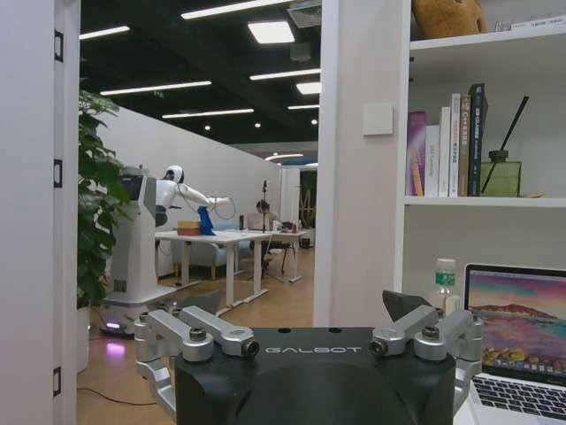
In this photo, does the spot at pixel [110, 391] lie less than 0.8 meters from the point the shot was taken from? Yes or no?
=> no
Quick one: the spot at pixel [15, 185] or the spot at pixel [108, 244], which is farther out from the camera?
=> the spot at pixel [108, 244]
How far does the camera sit from the spot at pixel [248, 114]?
=> approx. 7.13 meters
Of the two, the spot at pixel [155, 103] and the spot at pixel [153, 285], which is closest to the camera?
=> the spot at pixel [153, 285]
Depth estimate for the spot at pixel [74, 160], please.
=> approx. 1.57 meters
Estimate the distance that separates the spot at pixel [248, 114] and the spot at pixel [108, 244].
=> approx. 5.40 meters
Please estimate how far the spot at pixel [155, 103] lies from the spot at pixel [15, 185].
=> approx. 6.92 meters
